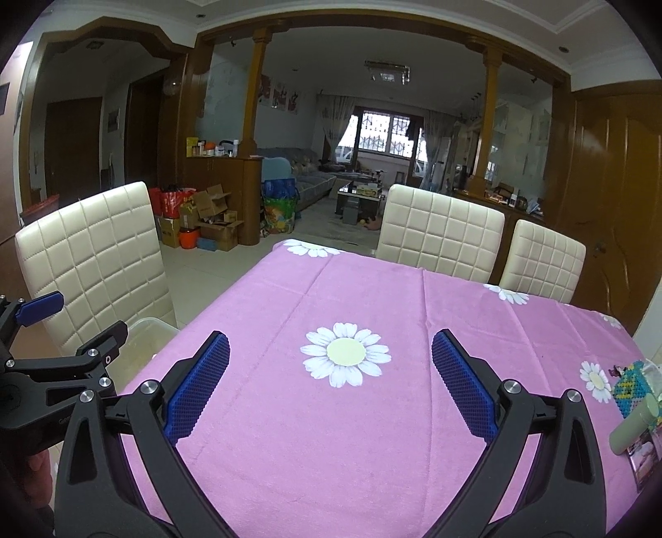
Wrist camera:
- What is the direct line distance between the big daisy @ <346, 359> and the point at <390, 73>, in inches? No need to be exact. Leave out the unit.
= 164
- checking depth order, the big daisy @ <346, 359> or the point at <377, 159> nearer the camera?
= big daisy @ <346, 359>
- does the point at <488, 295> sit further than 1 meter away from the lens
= no
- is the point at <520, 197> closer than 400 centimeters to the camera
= yes
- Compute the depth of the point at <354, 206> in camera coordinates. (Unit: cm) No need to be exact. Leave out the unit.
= 330
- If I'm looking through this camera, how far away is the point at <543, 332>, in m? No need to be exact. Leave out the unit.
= 0.44
